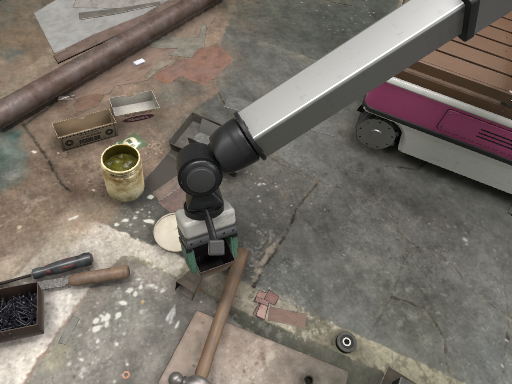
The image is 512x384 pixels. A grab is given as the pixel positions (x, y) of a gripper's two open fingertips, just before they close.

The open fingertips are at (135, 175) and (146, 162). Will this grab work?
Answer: No

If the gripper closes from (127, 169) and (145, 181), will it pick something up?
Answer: Yes

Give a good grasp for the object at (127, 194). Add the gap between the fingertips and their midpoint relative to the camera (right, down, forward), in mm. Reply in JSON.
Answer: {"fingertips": [[131, 165], [150, 172]], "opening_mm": 45, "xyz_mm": [-259, -52, 958]}

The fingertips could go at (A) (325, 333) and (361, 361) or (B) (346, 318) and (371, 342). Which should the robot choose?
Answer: A

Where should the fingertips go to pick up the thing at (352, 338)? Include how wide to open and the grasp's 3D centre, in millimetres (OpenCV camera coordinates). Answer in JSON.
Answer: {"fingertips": [[334, 329], [357, 355]], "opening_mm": 67, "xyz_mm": [186, 311, 878]}

